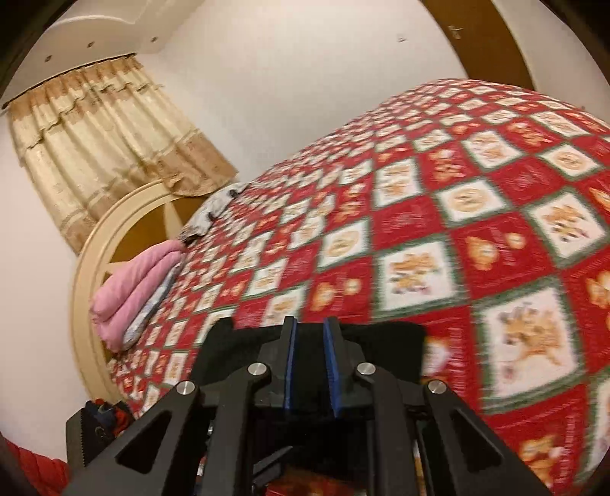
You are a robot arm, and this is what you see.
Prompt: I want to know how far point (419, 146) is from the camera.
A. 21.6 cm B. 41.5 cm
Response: B. 41.5 cm

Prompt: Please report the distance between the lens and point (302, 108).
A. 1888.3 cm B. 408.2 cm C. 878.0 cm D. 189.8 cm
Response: D. 189.8 cm

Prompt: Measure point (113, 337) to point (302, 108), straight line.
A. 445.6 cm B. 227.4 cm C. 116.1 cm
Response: B. 227.4 cm

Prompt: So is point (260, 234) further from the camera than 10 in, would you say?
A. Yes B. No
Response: A. Yes

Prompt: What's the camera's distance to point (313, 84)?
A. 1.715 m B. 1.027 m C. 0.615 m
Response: A. 1.715 m

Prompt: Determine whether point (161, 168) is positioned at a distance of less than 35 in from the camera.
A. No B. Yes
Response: A. No

